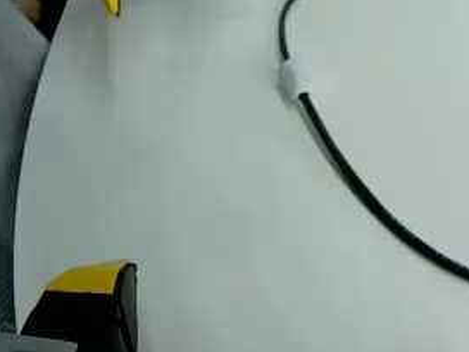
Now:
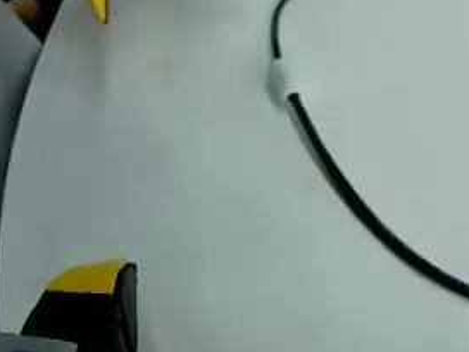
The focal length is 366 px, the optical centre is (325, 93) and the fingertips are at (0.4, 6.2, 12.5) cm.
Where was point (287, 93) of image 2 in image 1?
[297, 92]
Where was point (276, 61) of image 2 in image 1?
[286, 61]
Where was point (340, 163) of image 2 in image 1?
[350, 160]
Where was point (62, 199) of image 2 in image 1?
[74, 197]
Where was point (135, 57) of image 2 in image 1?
[143, 56]
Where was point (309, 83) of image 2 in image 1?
[317, 83]
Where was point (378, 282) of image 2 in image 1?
[387, 272]
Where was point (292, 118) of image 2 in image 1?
[302, 116]
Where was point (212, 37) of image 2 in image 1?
[220, 36]
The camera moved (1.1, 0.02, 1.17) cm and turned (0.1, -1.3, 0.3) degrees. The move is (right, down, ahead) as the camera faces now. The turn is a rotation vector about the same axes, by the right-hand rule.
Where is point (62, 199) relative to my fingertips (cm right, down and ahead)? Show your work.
In image 1: (74, 197)
Lens distortion: too large to triangulate
Depth ≈ 18.1 cm
Right of the camera ≈ -16.7 cm
Down from the camera ≈ 6.7 cm
From the fingertips = (right, down, depth) − fingertips = (-16.7, 6.7, 18.1) − (0.4, 6.2, 12.5) = (-17.1, 0.5, 5.6) cm
Between the fingers? no
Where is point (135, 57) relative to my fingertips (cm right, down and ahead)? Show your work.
In image 1: (143, 56)
Lens distortion: too large to triangulate
Depth ≈ 28.7 cm
Right of the camera ≈ -16.6 cm
Down from the camera ≈ -3.1 cm
From the fingertips = (right, down, depth) − fingertips = (-16.6, -3.1, 28.7) − (0.4, 6.2, 12.5) = (-17.0, -9.3, 16.2) cm
Between the fingers? no
